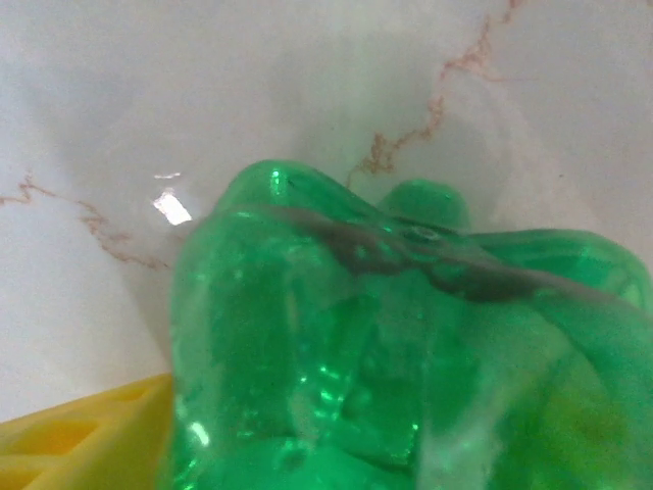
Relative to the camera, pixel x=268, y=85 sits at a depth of 7.1 centimeters.
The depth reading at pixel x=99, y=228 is 8.1 centimeters.
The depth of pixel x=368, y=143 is 7.4 centimeters.
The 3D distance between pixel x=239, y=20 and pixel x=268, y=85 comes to 1.1 centimeters.
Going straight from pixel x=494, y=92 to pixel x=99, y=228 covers 8.0 centimeters.
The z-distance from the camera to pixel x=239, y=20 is 6.8 centimeters.
